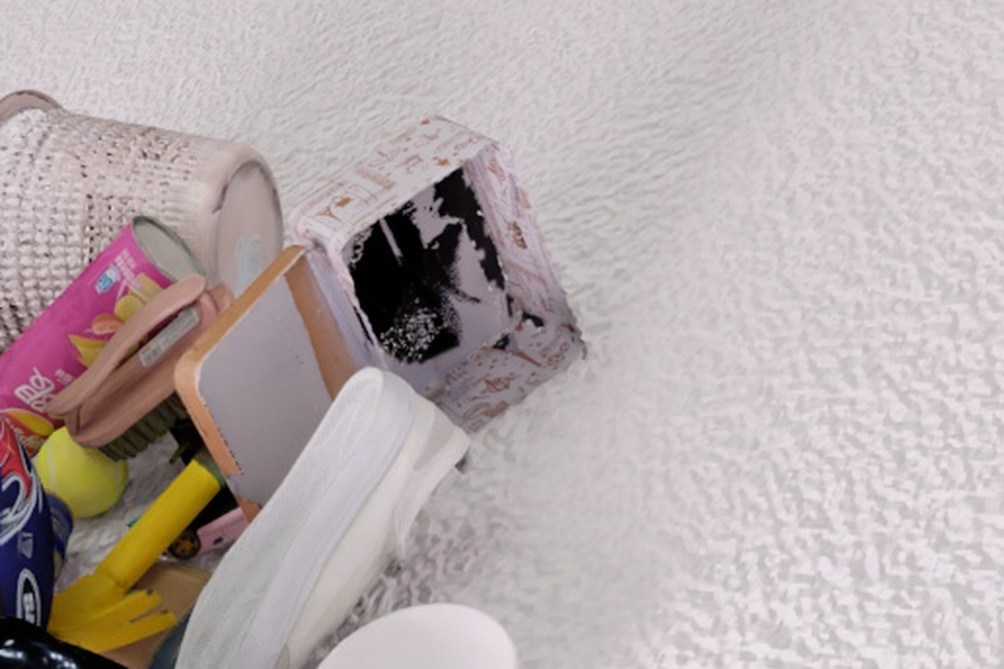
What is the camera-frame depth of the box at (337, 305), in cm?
110.8
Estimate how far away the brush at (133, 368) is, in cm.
119.3
